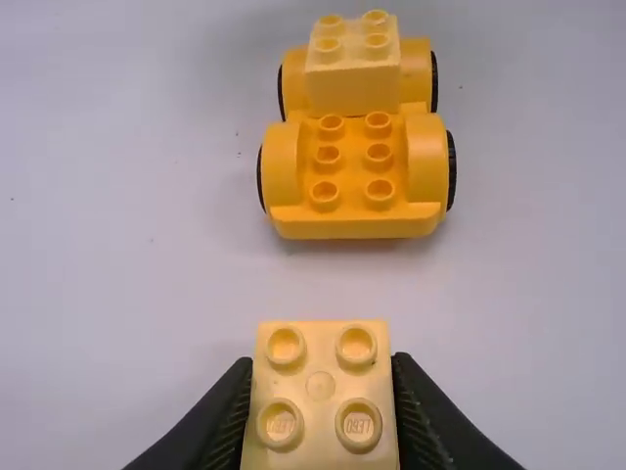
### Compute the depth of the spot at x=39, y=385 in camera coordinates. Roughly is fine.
The spot at x=39, y=385 sits about 11 cm away.

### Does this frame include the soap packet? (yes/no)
no

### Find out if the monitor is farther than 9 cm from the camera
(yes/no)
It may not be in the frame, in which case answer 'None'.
None

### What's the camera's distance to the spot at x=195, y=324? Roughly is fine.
Somewhere near 12 cm.

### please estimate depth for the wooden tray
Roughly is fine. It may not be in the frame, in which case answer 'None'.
None

